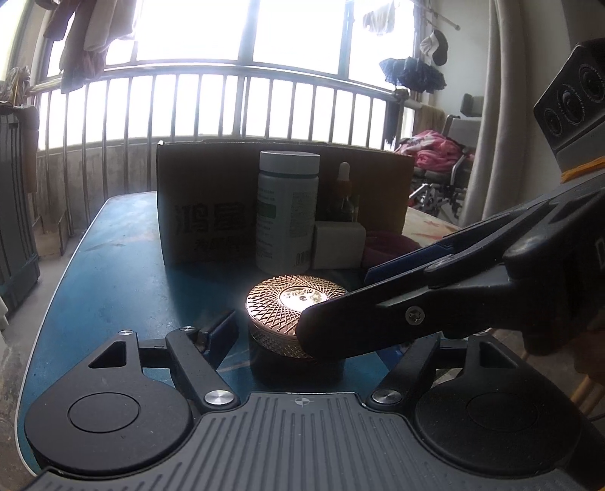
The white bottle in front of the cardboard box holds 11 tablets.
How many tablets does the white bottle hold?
11 tablets
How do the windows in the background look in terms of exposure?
Bright and overexposed
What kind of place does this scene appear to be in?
It appears to be an enclosed balcony or room with large windows and a metal railing.
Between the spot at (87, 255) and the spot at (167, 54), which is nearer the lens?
The spot at (87, 255).
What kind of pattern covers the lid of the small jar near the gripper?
A textured diamond-like pattern
